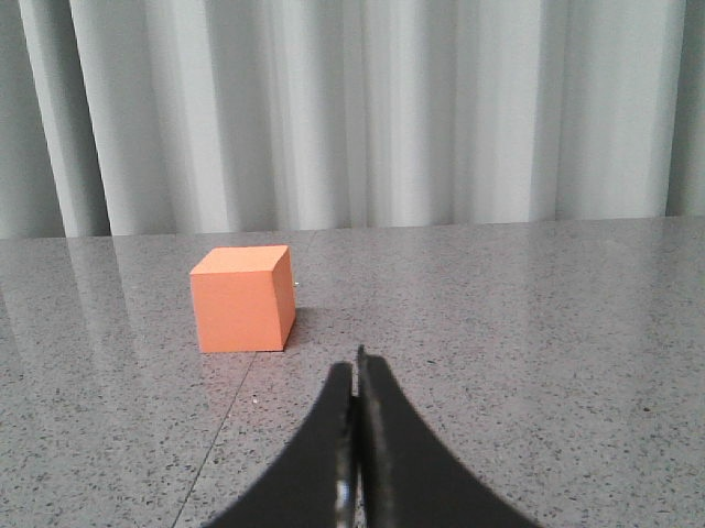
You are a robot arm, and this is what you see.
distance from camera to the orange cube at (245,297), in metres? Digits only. 0.381
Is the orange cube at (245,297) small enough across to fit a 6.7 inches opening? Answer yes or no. yes
